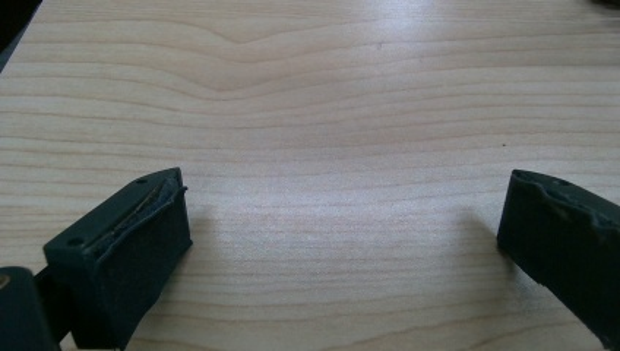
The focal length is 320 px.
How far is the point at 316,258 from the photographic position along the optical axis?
0.094 m

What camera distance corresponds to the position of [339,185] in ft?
0.340

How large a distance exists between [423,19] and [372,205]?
0.286 ft

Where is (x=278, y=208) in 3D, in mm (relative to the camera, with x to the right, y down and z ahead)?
(-10, 10, 100)

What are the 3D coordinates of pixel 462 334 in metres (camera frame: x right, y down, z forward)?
(0.041, 0.043, 0.085)

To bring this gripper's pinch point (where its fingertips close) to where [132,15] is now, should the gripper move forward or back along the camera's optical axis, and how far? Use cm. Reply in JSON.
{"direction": "forward", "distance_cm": 2.5}

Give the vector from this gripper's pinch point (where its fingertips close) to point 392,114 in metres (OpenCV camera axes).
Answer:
(0.020, -0.024, 0.003)

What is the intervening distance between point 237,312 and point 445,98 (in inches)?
3.98

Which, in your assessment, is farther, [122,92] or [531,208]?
[122,92]

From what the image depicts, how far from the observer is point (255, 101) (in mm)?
117

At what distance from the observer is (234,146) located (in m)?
0.110

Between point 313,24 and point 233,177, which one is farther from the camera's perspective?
point 313,24

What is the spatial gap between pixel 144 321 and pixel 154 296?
0.022m

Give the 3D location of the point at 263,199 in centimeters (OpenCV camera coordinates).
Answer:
(-1.5, 0.8, 10.2)

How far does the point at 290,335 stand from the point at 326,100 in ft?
0.258

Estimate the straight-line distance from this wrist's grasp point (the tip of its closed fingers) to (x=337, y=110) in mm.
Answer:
26

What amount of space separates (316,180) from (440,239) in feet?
0.139

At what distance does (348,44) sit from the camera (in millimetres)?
128

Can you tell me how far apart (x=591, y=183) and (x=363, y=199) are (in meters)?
0.075

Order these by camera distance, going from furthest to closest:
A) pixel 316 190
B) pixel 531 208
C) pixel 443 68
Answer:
pixel 443 68 > pixel 316 190 > pixel 531 208

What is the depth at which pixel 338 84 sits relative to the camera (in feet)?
0.394

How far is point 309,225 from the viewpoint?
98 mm

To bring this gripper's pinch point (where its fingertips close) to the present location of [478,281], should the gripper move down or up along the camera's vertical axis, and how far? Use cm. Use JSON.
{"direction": "down", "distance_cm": 2.9}

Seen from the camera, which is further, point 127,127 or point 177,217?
point 127,127

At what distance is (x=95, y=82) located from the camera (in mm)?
122

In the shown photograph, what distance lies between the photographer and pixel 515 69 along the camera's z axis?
0.123 metres

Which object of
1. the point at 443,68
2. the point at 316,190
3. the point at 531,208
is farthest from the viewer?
the point at 443,68
